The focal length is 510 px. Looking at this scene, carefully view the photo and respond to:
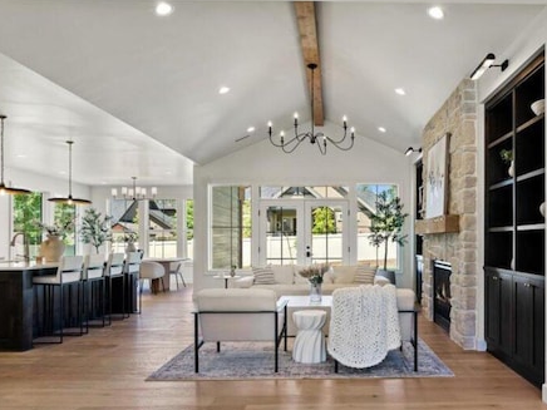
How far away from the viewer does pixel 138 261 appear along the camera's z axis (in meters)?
8.38

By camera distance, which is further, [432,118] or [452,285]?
[432,118]

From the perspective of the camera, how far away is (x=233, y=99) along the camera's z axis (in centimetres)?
708

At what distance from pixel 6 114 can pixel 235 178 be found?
4.97m

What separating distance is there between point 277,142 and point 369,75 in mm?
3782

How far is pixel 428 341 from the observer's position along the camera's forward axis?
18.7 ft

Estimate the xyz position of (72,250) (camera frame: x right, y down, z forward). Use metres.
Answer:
(-5.10, 1.15, 12.88)

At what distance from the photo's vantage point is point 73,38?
4.14 meters

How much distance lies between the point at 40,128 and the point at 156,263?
201 inches

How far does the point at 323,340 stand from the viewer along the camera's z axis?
189 inches

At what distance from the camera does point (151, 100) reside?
591cm

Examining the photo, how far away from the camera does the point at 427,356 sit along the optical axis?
195 inches

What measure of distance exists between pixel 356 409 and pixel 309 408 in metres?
0.33

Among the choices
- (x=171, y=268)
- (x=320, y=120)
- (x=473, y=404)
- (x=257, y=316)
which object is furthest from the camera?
(x=171, y=268)

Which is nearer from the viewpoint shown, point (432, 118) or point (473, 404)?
point (473, 404)

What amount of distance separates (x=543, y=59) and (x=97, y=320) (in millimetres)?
6504

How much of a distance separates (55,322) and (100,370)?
208cm

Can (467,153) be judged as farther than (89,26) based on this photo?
Yes

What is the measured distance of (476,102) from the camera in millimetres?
5393

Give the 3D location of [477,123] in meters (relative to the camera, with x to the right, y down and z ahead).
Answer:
(2.14, -0.85, 5.36)

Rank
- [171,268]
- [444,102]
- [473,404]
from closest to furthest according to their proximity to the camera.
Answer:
1. [473,404]
2. [444,102]
3. [171,268]

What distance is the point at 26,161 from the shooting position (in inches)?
361

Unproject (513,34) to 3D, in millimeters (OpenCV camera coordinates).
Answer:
(1995, -1414, 4259)
